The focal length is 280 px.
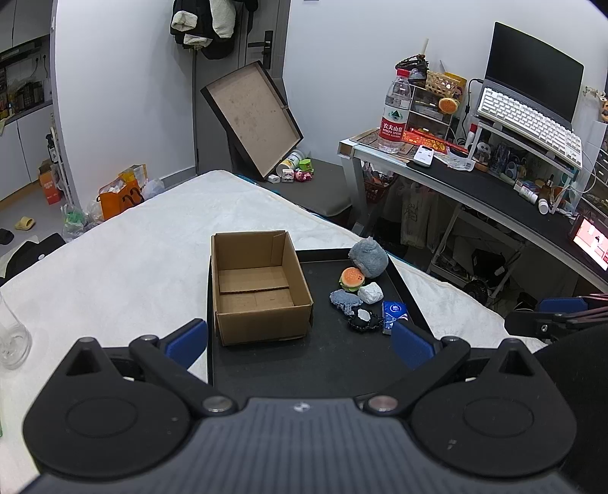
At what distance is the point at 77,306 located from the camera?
473mm

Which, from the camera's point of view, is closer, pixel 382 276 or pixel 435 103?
pixel 382 276

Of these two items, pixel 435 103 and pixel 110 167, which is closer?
pixel 435 103

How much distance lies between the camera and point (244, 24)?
3.614ft

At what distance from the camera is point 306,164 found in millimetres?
1098

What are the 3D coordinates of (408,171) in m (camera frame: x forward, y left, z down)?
(0.608, -0.254, -0.193)

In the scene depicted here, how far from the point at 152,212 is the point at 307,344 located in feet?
1.997

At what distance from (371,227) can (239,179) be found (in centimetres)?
56.1

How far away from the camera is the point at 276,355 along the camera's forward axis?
0.462 metres

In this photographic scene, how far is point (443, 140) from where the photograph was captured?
0.773 metres

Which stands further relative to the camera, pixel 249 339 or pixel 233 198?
pixel 233 198

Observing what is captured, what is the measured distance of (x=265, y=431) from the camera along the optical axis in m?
0.050

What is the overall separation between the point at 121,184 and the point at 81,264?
926 millimetres

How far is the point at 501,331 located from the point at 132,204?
167.9 cm

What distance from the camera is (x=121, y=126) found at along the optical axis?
4.242 feet

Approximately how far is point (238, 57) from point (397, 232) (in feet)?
4.058

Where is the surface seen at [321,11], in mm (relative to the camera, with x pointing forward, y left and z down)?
(870, -90, -1028)

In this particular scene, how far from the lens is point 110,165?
53.05 inches

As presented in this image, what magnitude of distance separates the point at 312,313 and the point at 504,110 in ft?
2.417

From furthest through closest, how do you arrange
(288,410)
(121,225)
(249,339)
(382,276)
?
(121,225), (382,276), (249,339), (288,410)

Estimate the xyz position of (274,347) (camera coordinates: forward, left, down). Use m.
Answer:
(0.472, 0.045, 0.164)

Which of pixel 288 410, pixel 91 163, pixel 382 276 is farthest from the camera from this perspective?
pixel 91 163

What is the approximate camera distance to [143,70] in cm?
121.2
